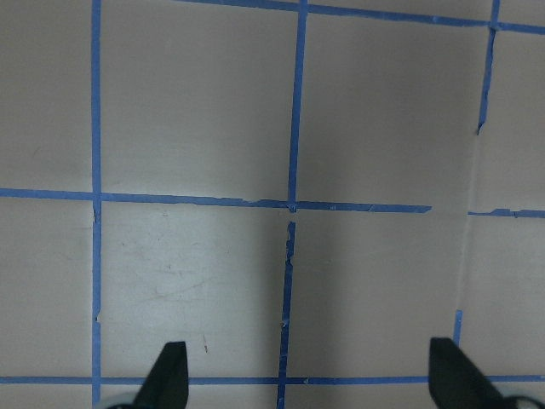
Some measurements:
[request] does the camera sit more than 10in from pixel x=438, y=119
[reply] yes
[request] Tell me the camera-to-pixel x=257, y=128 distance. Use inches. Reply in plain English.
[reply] It's roughly 19.2in from the lens.
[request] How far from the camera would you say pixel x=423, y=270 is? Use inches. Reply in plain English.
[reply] Estimated at 20.9in.
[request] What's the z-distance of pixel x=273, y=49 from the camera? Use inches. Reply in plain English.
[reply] Roughly 18.8in.
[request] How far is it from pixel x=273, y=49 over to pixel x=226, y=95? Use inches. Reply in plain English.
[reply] I'd say 3.1in.
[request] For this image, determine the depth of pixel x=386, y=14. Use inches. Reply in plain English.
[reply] About 19.1in.
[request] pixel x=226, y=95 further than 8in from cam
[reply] yes
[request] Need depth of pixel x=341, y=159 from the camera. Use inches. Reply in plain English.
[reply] About 19.8in.
